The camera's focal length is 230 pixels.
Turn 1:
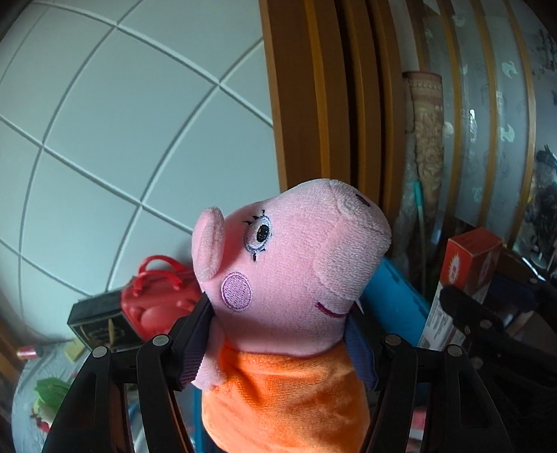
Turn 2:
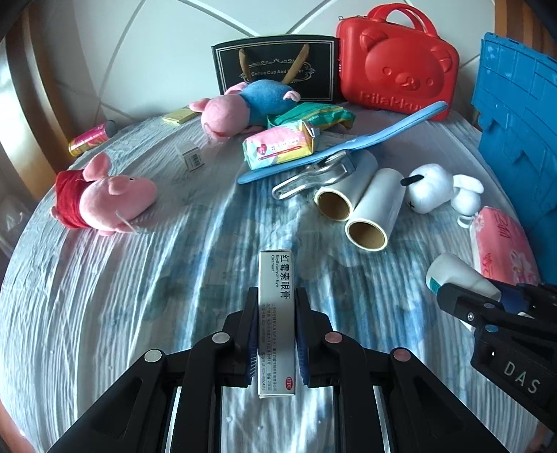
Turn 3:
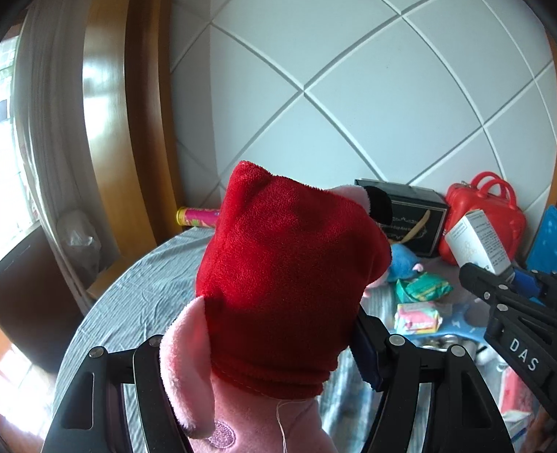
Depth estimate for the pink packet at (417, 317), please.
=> about 13.0 in
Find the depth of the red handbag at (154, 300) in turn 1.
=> about 20.6 in
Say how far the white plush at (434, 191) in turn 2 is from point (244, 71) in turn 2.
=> about 17.1 in
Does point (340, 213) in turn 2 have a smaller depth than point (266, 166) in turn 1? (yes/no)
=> yes
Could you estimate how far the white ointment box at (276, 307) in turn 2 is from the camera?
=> about 3.9 in
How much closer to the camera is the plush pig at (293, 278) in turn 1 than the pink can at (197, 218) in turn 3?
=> 25.4 in
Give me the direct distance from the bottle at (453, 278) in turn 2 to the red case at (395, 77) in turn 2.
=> about 17.7 in
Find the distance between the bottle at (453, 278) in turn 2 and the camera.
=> about 4.5 in
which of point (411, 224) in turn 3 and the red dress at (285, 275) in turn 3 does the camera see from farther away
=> point (411, 224) in turn 3
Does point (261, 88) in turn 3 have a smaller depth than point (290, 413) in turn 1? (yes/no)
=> no
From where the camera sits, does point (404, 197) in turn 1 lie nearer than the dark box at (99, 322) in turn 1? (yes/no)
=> no
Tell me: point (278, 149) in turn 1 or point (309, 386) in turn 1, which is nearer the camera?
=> point (309, 386) in turn 1
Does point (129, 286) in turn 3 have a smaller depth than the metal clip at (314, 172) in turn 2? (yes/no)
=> no
